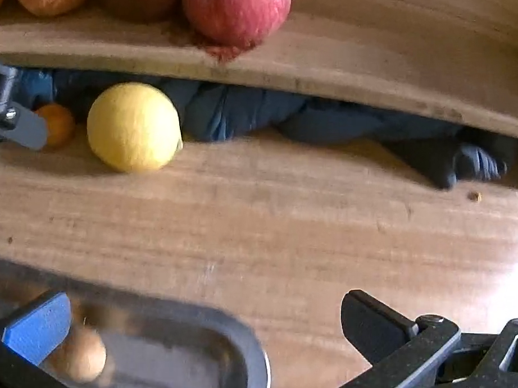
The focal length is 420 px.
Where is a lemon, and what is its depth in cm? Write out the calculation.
Position in the image: (133, 121)
Opposite edges: (87, 133), (179, 121)
Span in the image = √((179 − 87)² + (133 − 121)²) = 93 px
Real span ≈ 5.9 cm
Distance = focal length × real span / span in the image = 420 × 5.9 / 93 = 26.6 cm
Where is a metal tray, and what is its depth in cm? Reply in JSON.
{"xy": [177, 354], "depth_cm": 20.0}
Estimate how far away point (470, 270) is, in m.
0.237
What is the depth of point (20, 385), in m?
0.062
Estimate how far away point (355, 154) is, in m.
0.300
